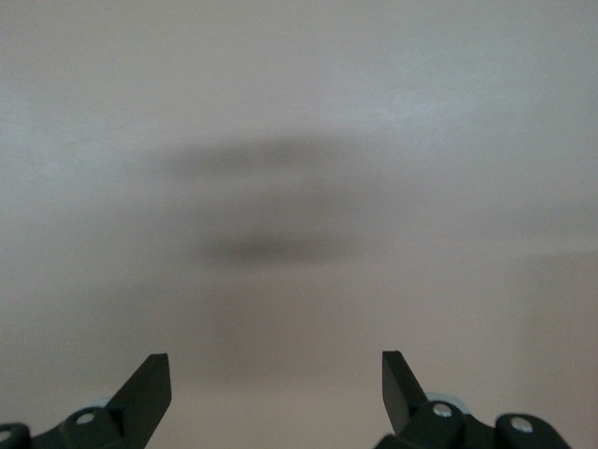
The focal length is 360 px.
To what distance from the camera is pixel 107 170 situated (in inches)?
15.56

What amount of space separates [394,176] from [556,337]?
0.833 feet

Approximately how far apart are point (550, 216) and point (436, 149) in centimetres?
13.6

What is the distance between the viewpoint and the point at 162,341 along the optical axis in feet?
1.44

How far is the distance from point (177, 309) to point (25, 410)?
274mm

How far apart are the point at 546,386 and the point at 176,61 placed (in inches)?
21.11

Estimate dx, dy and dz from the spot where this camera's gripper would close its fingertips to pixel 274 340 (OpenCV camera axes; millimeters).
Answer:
(-21, 74, 261)

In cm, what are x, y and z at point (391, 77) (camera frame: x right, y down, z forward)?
(8.7, -14.3, 34.7)

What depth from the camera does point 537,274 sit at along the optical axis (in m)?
0.38

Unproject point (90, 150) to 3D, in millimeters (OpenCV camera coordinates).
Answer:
(-230, -83, 392)

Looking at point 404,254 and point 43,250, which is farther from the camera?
point 43,250

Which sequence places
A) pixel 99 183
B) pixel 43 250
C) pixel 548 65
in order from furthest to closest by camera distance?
1. pixel 43 250
2. pixel 99 183
3. pixel 548 65

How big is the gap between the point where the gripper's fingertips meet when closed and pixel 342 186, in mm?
241

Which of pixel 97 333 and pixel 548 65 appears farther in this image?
pixel 97 333

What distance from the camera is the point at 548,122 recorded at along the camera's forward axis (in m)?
0.34

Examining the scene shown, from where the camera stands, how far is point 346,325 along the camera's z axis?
0.41m

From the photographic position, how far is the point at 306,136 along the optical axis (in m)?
0.37

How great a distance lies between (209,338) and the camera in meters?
0.43

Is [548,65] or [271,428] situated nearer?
[548,65]

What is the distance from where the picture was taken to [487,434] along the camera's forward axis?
101 millimetres

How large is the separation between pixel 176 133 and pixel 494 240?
35.2 centimetres

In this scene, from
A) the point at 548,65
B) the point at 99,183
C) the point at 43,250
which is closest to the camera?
the point at 548,65

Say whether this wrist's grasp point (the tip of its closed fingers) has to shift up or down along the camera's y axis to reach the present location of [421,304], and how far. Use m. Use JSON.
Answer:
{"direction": "down", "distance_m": 0.027}

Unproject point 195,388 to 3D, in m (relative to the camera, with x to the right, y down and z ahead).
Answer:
(-0.132, 0.203, 0.450)

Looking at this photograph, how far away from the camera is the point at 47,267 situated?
0.43 meters

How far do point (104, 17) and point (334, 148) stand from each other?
26.5 centimetres

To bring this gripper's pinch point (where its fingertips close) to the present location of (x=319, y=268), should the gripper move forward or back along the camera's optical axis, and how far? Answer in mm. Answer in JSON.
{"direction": "forward", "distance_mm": 236}
